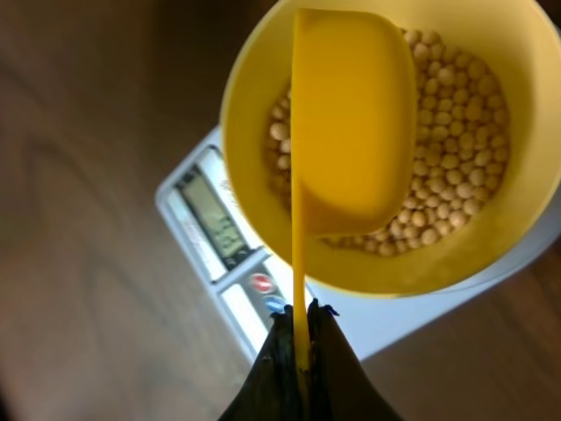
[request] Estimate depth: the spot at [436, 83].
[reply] The depth is 153 millimeters.
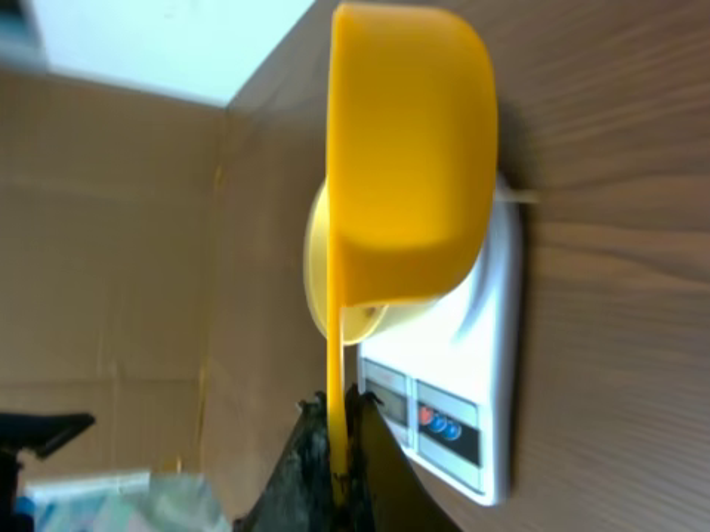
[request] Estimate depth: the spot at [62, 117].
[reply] The depth is 907 millimeters.
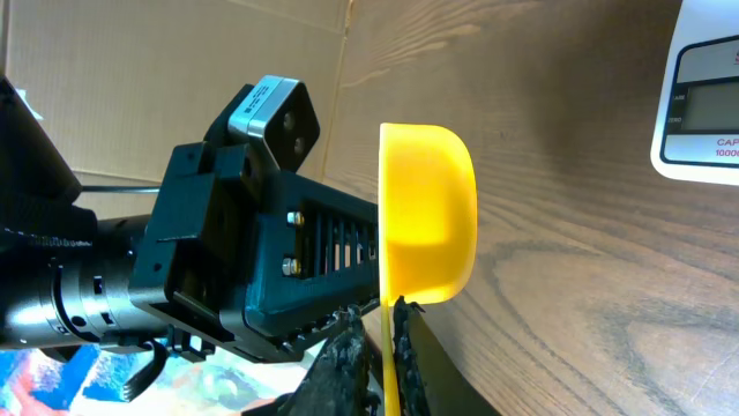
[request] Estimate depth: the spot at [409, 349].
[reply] The depth is 71 millimeters.
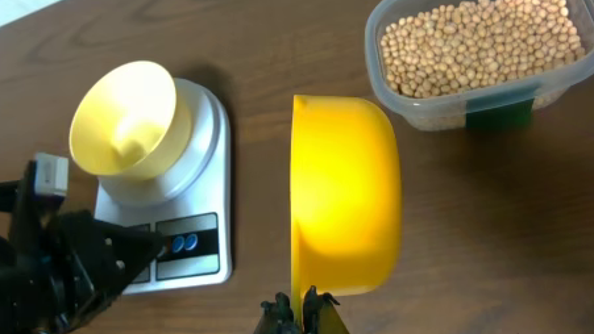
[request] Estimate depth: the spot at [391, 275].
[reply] The depth is 332 millimeters.
